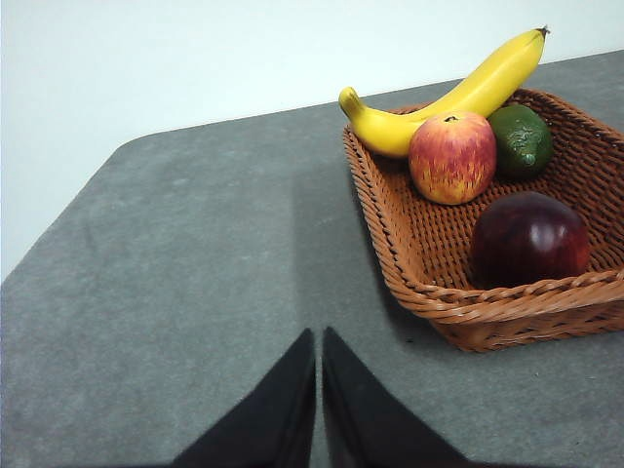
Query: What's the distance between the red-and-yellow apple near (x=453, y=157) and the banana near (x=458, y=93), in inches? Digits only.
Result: 3.9
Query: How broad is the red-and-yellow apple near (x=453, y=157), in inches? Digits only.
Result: 2.6
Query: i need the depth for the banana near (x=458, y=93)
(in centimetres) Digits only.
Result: 40.6
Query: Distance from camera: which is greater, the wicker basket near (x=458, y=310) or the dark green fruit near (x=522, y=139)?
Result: dark green fruit
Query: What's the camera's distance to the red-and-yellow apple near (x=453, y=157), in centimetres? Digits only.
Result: 33.9
